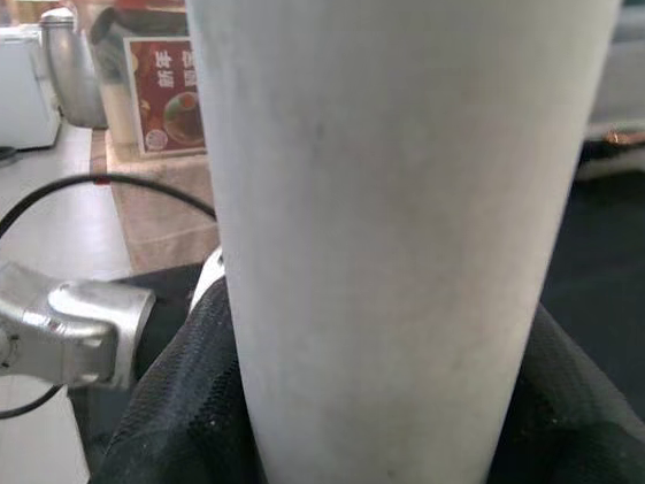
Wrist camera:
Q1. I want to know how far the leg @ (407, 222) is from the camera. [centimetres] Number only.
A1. 5.0

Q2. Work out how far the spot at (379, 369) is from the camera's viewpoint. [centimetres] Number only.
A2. 5.2

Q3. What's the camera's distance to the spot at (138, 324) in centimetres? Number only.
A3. 23.3

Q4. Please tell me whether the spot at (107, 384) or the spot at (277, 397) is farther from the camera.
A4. spot at (107, 384)

